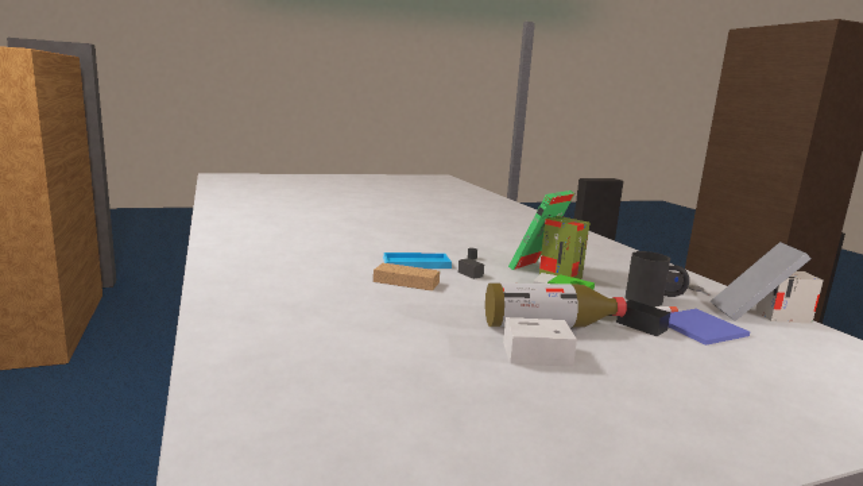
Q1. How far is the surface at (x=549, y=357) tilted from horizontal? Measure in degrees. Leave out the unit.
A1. 90

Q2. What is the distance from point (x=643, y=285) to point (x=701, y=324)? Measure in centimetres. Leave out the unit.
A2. 11.8

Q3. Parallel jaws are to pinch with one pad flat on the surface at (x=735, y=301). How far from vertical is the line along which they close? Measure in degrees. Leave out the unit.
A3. 49

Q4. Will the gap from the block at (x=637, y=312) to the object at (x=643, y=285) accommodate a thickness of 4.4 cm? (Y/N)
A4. Y

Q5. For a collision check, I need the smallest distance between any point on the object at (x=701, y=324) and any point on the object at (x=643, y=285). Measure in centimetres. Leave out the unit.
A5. 3.3

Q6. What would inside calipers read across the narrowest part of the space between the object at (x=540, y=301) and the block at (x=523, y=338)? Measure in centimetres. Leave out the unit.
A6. 3.1

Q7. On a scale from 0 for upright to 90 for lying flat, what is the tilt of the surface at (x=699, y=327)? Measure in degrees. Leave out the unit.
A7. 89

